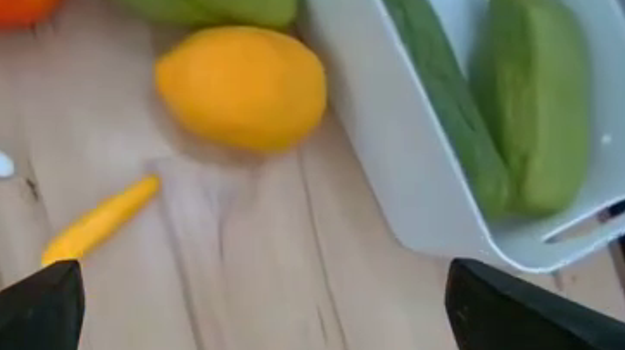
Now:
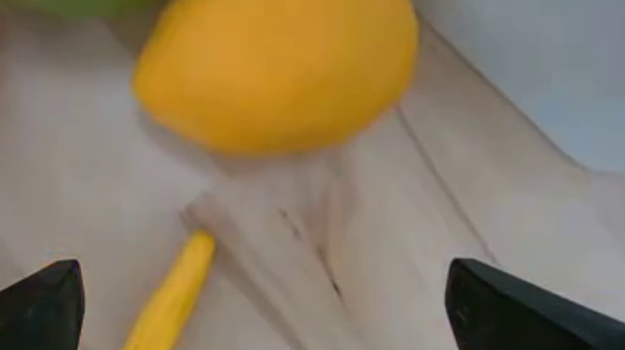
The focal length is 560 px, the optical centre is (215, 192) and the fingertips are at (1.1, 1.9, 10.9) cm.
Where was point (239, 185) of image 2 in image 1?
[187, 162]
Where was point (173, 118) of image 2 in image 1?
[170, 94]
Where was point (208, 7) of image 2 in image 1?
[218, 41]
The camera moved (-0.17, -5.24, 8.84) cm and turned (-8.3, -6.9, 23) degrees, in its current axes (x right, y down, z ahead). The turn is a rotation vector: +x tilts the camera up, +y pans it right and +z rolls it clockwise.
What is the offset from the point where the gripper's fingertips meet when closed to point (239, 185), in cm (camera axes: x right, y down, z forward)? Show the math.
Same point in image 1: (187, 162)
Lens distortion: small
With the camera's turn undone = (187, 162) rotated by (8.3, 6.9, -23) degrees = (227, 82)
Shift in y = 82 - 185 = -103 px
Pixels from centre = 82 - 192 = -110 px
Depth = (focal length × move down - pixels from centre × move ahead) / shift = (560 × (-5.24) - (-110) × 8.84) / (-103) = (-2934.4 - (-972.4)) / (-103) = -1962 / (-103) = 19.0 cm
Right of the camera = (x - centre x) × depth / focal length = (239 - 215) × 19.0 / 560 = 0.8 cm
Down from the camera = (y - centre y) × depth / focal length = (185 - 192) × 19.0 / 560 = -0.2 cm
Offset = (right, down, depth) - fingertips = (0.8, -0.2, 19.0) - (1.1, 1.9, 10.9) = (-0.3, -2.1, 8.1) cm
If I closed now, would that point be between the fingertips? no
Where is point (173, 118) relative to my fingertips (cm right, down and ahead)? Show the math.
Same point in image 1: (170, 94)
Lens distortion: small
With the camera's turn undone = (170, 94) rotated by (8.3, 6.9, -23) degrees = (183, 24)
Shift in y = 24 - 118 = -94 px
Pixels from centre = 24 - 192 = -168 px
Depth = (focal length × move down - pixels from centre × move ahead) / shift = (560 × (-5.24) - (-168) × 8.84) / (-94) = (-2934.4 - (-1485.12)) / (-94) = -1449.28 / (-94) = 15.4 cm
Right of the camera = (x - centre x) × depth / focal length = (173 - 215) × 15.4 / 560 = -1.2 cm
Down from the camera = (y - centre y) × depth / focal length = (118 - 192) × 15.4 / 560 = -2.0 cm
Offset = (right, down, depth) - fingertips = (-1.2, -2.0, 15.4) - (1.1, 1.9, 10.9) = (-2.3, -3.9, 4.5) cm
If I closed now, would that point be between the fingertips? no
